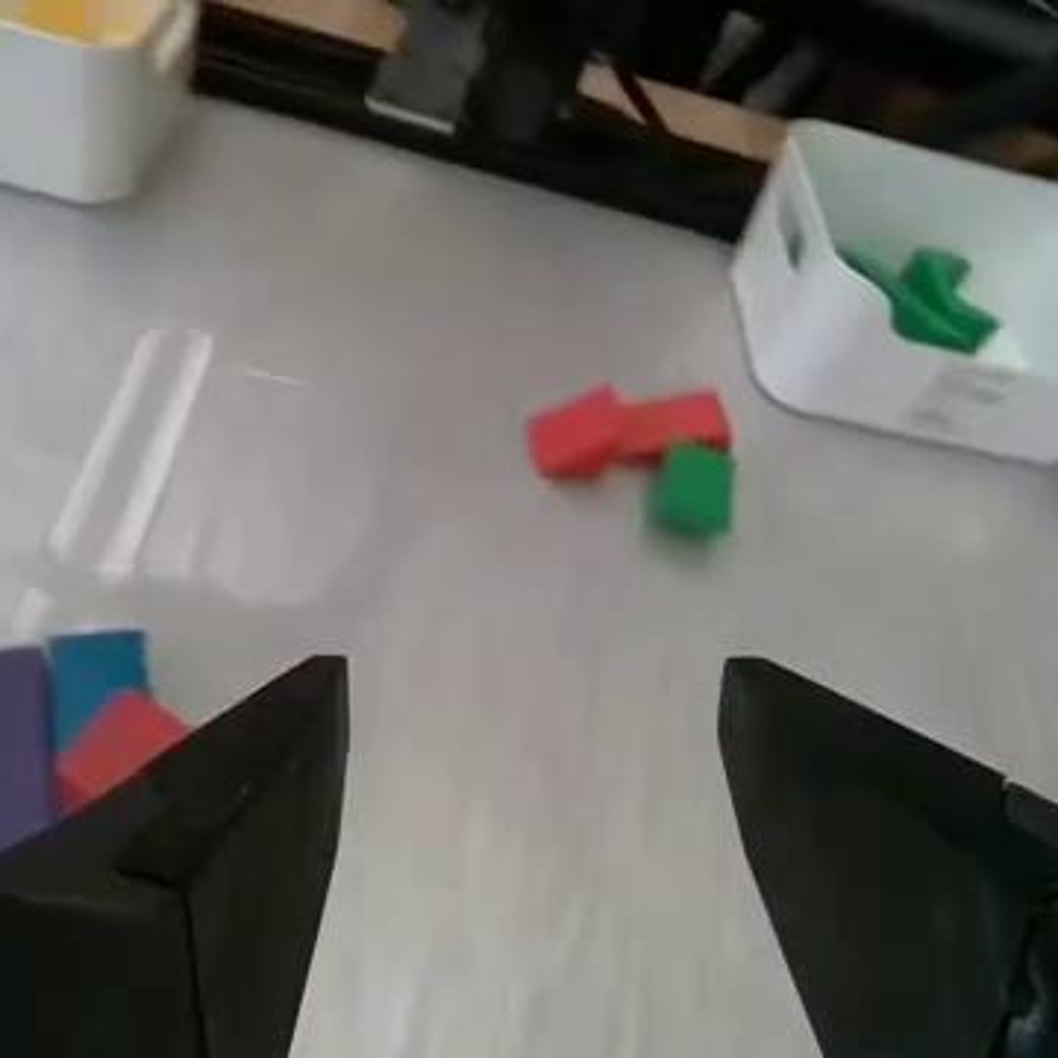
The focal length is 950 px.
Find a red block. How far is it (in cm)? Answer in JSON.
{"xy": [133, 730], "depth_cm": 25.6}
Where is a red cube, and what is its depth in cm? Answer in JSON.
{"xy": [677, 421], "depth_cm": 42.3}
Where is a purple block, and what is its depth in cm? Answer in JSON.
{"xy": [10, 809], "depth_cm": 26.6}
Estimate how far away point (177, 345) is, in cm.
41.0
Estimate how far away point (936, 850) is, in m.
0.066
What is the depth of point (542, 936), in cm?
29.2
